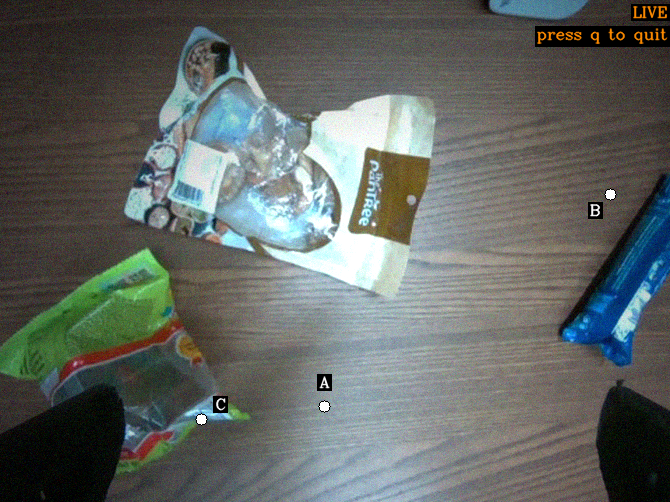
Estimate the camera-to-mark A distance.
0.380m
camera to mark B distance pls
0.416m
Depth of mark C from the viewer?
0.307m
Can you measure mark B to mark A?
0.329m
